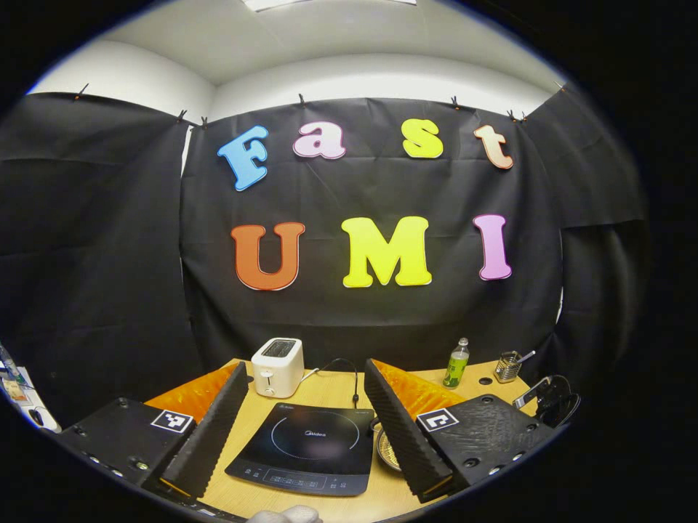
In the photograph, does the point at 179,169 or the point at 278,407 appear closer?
the point at 278,407

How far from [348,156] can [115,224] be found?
97.2 centimetres

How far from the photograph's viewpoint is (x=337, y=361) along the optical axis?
83.8 centimetres

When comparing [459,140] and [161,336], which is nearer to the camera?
[161,336]

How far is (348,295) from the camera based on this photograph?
85.2 cm

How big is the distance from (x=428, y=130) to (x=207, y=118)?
4.256ft

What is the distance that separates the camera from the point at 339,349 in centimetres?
84.7

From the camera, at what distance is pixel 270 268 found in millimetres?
857

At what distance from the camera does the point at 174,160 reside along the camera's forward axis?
0.777 metres

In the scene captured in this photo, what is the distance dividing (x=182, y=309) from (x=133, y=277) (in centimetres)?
28.0

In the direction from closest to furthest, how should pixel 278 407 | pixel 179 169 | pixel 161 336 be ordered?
pixel 278 407, pixel 161 336, pixel 179 169

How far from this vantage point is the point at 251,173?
877 mm

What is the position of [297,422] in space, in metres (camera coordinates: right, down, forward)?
(-0.099, 0.427, 0.410)

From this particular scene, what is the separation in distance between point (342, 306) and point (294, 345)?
10.14 inches

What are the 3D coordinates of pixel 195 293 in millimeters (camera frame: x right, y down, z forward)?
(-655, 160, 834)

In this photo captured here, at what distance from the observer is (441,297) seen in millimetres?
839

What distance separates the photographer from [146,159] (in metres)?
0.621
